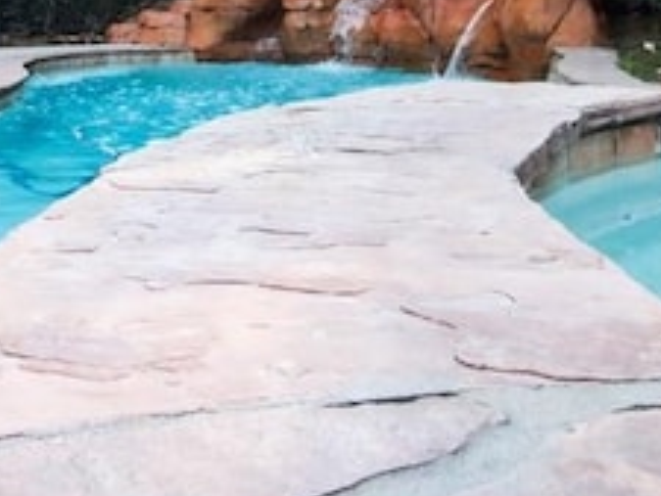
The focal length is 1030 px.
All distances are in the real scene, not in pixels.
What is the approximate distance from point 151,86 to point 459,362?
8241 mm

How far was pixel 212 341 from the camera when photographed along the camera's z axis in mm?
1453

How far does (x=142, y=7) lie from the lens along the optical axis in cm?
1285

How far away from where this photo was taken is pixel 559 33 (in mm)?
10511

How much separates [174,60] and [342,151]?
879 cm

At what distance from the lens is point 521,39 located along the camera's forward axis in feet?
35.4

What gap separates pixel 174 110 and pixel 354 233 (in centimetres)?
591

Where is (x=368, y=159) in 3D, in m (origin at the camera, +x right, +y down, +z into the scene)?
(0.10, -0.25, 2.95)

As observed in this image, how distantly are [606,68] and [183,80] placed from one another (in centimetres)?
390

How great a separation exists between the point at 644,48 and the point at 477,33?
2446mm

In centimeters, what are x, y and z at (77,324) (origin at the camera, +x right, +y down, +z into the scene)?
(-38, 11, 150)

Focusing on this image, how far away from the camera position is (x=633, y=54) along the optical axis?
347 inches

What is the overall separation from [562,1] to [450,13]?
1.32 m

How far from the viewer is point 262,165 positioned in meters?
2.88

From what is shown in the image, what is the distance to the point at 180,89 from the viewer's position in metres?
9.07

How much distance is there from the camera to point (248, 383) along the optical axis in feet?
4.31

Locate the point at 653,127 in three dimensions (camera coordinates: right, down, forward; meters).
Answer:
(1.43, -0.54, 4.80)

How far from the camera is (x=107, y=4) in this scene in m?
12.8
